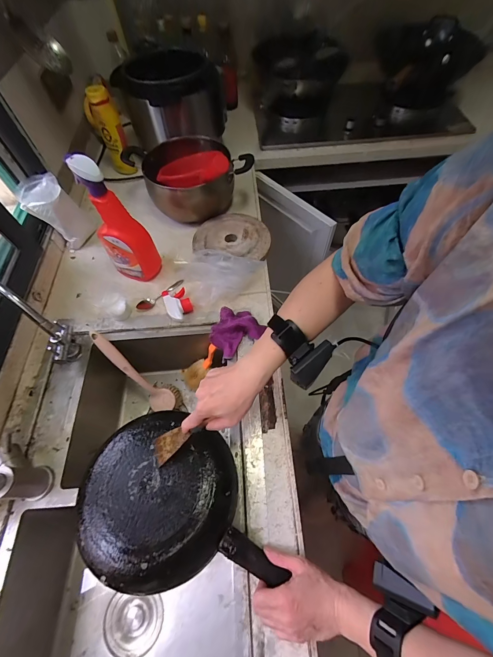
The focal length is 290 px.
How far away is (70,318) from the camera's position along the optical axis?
2.256 feet

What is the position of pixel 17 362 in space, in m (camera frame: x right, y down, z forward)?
(-0.479, 0.070, 0.600)

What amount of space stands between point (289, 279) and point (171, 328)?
0.90 metres

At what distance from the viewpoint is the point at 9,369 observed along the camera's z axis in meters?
0.58

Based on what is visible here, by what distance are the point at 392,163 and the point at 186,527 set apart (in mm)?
1340

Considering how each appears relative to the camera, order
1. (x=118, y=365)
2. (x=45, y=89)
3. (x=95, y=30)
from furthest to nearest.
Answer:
1. (x=95, y=30)
2. (x=45, y=89)
3. (x=118, y=365)

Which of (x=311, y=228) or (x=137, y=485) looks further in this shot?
(x=311, y=228)

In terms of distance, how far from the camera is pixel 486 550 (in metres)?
0.20

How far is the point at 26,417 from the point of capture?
0.57 metres

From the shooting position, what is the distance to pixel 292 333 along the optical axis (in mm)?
381

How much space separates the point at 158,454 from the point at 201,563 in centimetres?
16.3

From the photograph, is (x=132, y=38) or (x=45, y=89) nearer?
(x=45, y=89)

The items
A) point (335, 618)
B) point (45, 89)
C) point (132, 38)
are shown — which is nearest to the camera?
point (335, 618)

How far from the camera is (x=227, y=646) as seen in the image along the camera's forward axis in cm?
52.3

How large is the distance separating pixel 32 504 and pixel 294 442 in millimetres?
1002

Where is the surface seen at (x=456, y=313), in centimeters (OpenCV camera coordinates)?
(14.5, -1.0, 19.8)

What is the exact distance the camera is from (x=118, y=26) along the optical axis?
1.05 m

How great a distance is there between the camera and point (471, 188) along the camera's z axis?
19.5 cm

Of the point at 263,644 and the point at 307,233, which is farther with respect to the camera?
the point at 307,233

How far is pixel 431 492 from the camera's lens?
0.24 m

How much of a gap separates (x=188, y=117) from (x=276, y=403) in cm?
88.7

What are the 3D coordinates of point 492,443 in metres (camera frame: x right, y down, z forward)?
(0.165, 0.077, 0.192)

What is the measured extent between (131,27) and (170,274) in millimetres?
1093
